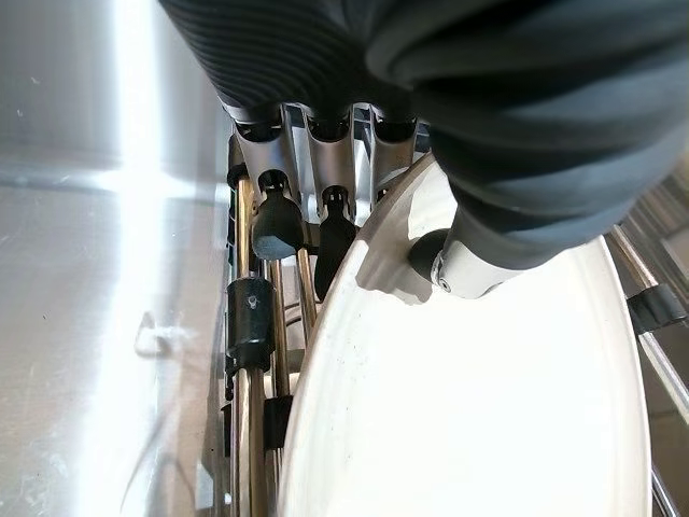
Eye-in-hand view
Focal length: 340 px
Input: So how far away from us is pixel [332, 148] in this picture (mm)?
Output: approx. 128 mm
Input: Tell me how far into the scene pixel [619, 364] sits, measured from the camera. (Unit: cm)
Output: approx. 20.3 cm
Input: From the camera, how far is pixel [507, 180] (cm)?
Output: approx. 6.0 cm
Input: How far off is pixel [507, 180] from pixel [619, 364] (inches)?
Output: approx. 8.2 in
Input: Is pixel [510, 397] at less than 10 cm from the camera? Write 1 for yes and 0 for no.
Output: 0
